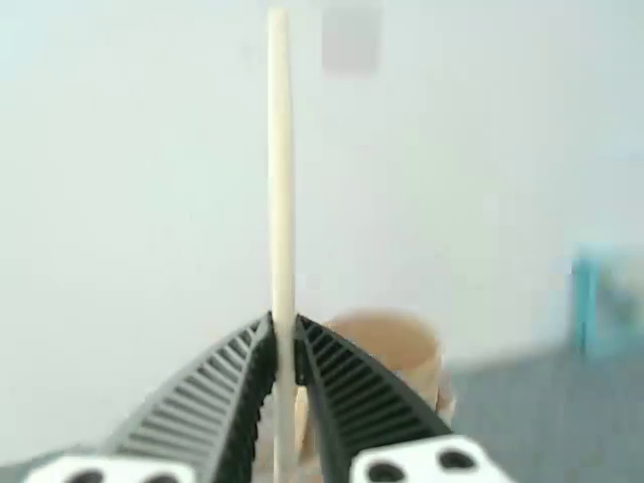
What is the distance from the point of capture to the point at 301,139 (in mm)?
438

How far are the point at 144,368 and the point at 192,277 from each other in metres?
0.12

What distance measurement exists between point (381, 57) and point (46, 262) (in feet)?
1.20

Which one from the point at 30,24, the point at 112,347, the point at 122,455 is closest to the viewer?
the point at 122,455

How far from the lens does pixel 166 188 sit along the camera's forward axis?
1.396 feet

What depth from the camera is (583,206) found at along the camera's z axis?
0.55 m

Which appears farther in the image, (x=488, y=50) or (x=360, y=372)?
(x=488, y=50)

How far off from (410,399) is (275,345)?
0.05 m

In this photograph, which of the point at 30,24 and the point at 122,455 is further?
the point at 30,24

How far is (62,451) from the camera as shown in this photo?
49.0 cm

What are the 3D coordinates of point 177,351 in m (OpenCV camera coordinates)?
(-0.156, 0.116, 0.494)

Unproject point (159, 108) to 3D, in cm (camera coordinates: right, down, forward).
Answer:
(-14.0, -11.8, 39.4)

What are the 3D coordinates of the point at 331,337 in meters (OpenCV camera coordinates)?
(0.003, 0.024, 0.116)

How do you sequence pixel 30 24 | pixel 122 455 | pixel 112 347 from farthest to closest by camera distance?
pixel 112 347 → pixel 30 24 → pixel 122 455

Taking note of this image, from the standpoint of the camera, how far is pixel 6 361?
0.45 meters

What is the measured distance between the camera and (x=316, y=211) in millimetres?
471

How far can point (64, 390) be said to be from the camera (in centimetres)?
47.8

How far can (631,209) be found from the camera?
57.0 centimetres

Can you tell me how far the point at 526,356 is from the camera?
1.548ft

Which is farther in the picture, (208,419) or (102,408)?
(102,408)

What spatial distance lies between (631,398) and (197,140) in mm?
461

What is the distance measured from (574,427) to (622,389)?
0.241 ft

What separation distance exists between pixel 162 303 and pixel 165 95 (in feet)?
0.68
